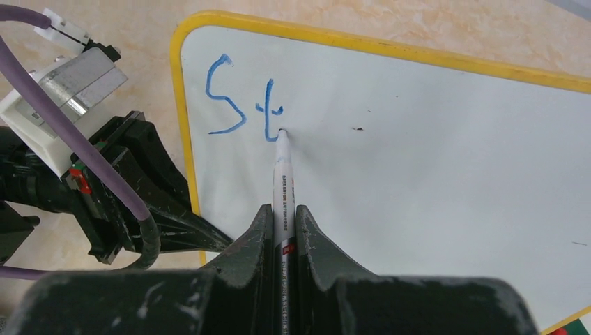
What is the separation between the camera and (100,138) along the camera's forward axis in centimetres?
20.6

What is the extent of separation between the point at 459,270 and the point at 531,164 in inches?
4.50

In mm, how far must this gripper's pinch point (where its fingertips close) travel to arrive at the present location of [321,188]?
62

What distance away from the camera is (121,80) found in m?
0.174

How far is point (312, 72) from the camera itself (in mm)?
154

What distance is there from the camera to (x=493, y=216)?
20.4cm

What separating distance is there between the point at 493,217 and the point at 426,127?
0.093 m

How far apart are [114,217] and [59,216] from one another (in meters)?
0.200

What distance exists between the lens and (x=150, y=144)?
222 millimetres

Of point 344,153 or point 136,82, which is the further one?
point 136,82

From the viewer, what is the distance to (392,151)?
0.180m

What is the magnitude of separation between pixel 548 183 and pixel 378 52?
137mm

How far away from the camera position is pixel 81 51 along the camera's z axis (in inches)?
7.00

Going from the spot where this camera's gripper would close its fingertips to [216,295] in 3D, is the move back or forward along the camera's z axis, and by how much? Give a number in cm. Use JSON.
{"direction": "back", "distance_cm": 11.7}

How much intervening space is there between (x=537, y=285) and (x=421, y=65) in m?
0.228

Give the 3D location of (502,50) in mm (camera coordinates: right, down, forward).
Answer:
(265, -152, 381)

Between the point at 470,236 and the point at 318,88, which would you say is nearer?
the point at 318,88

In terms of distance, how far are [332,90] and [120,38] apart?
0.348m

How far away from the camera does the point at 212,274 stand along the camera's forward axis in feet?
0.110

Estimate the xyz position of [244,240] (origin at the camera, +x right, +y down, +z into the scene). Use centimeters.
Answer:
(-1.6, 2.2, 9.3)

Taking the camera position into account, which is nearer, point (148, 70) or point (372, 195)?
point (372, 195)

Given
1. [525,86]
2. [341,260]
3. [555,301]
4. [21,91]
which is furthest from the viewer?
[555,301]

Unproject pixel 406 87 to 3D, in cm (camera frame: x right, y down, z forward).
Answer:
(5.7, -4.2, 15.3)

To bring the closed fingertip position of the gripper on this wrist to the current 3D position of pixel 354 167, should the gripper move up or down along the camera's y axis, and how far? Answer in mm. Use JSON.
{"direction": "up", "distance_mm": 21}

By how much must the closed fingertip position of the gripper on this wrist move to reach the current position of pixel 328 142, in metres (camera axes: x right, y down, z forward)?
(0.024, -0.037, 0.032)

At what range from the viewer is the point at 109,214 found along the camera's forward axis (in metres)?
0.209

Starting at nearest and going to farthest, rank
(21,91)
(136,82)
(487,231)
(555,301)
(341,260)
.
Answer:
(341,260)
(21,91)
(487,231)
(555,301)
(136,82)
